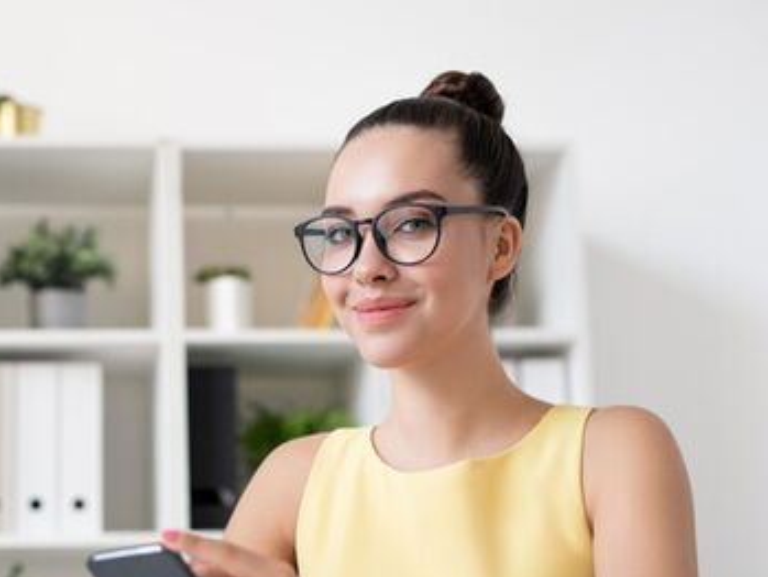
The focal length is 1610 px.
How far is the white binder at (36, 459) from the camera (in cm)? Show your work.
Edges: (36, 363), (36, 534)
True size ≈ 31.2 cm
Apparent size = 534 - 363 = 171 px
Depth = focal length * true size / apparent size = 1610 * 31.2 / 171 = 293.8 cm
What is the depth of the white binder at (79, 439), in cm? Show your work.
Edges: (81, 363), (81, 536)
True size ≈ 31.6 cm
Apparent size = 536 - 363 = 173 px
Depth = focal length * true size / apparent size = 1610 * 31.6 / 173 = 294.1 cm
